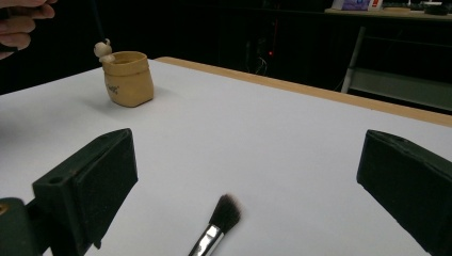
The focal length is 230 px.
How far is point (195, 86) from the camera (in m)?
0.473
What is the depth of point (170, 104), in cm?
40.9
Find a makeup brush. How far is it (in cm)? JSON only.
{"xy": [225, 218], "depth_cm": 19.4}
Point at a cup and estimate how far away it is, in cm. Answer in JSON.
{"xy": [129, 84], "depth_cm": 37.7}
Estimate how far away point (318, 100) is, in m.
0.409
